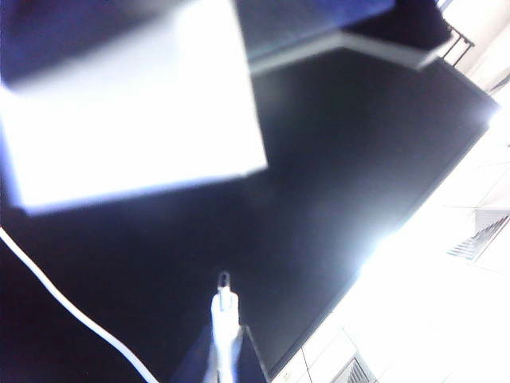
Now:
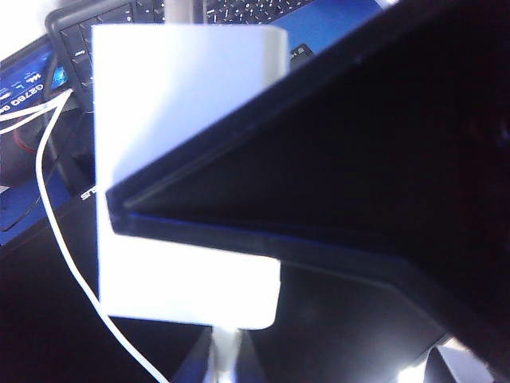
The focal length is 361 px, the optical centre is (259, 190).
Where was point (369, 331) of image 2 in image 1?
[359, 179]
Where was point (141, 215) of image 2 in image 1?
moved
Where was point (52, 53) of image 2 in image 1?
out of view
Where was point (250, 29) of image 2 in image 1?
out of view
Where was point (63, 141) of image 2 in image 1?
out of view
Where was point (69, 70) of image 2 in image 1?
out of view
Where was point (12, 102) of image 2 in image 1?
out of view
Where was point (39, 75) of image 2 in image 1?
out of view
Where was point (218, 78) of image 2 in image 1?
out of view
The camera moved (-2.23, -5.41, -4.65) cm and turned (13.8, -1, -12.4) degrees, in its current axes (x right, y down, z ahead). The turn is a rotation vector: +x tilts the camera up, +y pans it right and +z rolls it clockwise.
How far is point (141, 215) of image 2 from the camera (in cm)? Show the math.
Match in image 1: it moved, so can't triangulate
Depth ≈ 7.0 cm
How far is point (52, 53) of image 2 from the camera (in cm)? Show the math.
Match in image 1: out of view, so can't triangulate
Depth ≈ 37.9 cm
